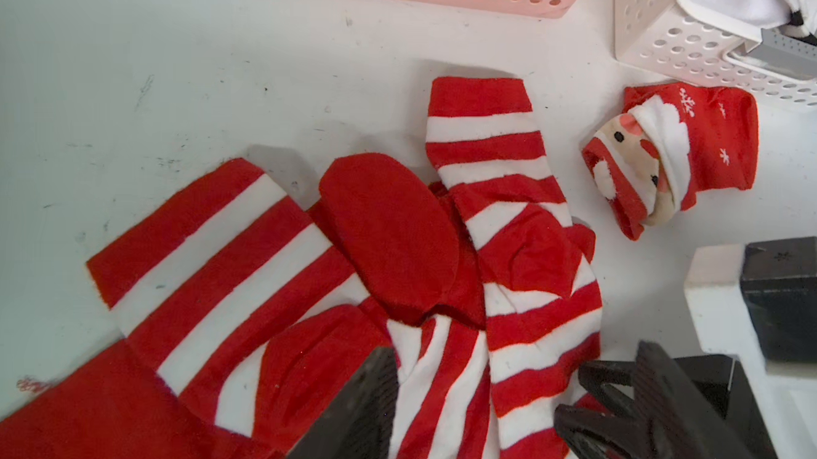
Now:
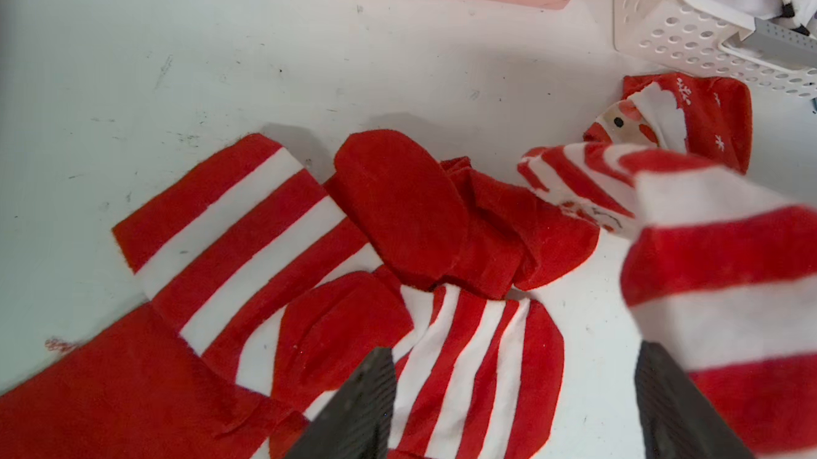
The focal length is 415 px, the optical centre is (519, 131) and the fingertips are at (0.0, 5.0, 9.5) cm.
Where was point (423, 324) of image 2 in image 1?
[411, 360]
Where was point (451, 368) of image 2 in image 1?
[442, 402]
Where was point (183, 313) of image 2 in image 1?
[160, 351]
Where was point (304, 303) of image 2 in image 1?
[286, 338]
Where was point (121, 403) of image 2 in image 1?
[96, 446]
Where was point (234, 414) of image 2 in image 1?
[213, 457]
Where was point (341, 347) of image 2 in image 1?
[324, 385]
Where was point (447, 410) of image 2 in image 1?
[438, 446]
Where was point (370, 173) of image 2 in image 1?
[356, 200]
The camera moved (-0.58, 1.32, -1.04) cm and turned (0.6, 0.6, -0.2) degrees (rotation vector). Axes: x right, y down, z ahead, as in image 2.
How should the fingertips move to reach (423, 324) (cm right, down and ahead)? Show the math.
Same point in image 1: (411, 360)
Lens distortion: small
Without the rotation = (411, 360) rotated by (-0.6, -0.6, 0.2) degrees = (405, 366)
Parallax in y = 366 − 324 = 42 px
Pixels from centre = 366 − 131 = 235 px
Depth = (focal length × move down − pixels from centre × move ahead) / parallax = (415 × 1.32 − 235 × (-1.04)) / 42 = (547.8 − (-244.4)) / 42 = 792.2 / 42 = 18.9 cm
Right of the camera ≈ -4.4 cm
Down from the camera ≈ 8.2 cm
Offset = (right, down, depth) − fingertips = (-4.4, 8.2, 18.9) − (0.0, 5.0, 9.5) = (-4.4, 3.2, 9.4) cm
Is that point where the fingertips would close? no
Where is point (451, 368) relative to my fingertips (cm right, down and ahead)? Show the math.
Same point in image 1: (442, 402)
Lens distortion: small
Without the rotation = (442, 402) rotated by (-0.6, -0.6, 0.2) degrees = (436, 409)
Parallax in y = 409 − 368 = 41 px
Pixels from centre = 409 − 131 = 278 px
Depth = (focal length × move down − pixels from centre × move ahead) / parallax = (415 × 1.32 − 278 × (-1.04)) / 41 = (547.8 − (-289.12)) / 41 = 836.92 / 41 = 20.4 cm
Right of the camera ≈ -3.3 cm
Down from the camera ≈ 10.9 cm
Offset = (right, down, depth) − fingertips = (-3.3, 10.9, 20.4) − (0.0, 5.0, 9.5) = (-3.3, 5.9, 10.9) cm
Is that point where the fingertips would close? no
